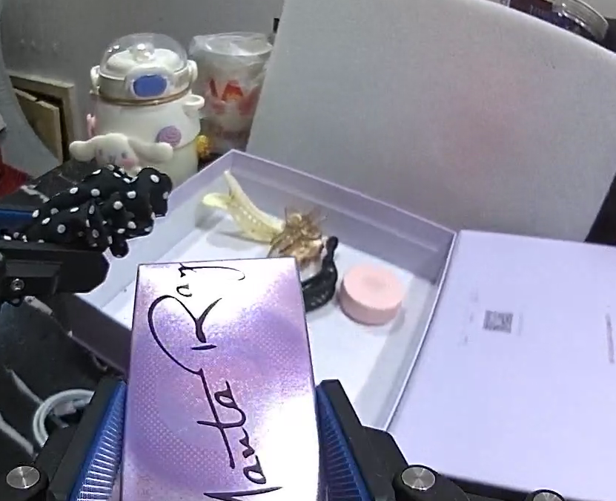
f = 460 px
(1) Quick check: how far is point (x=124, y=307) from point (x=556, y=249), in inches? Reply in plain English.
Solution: 13.2 inches or so.
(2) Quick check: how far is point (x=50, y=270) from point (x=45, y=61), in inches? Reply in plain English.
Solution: 41.5 inches or so.
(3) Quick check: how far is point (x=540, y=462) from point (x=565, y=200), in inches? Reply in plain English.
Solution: 8.6 inches or so.
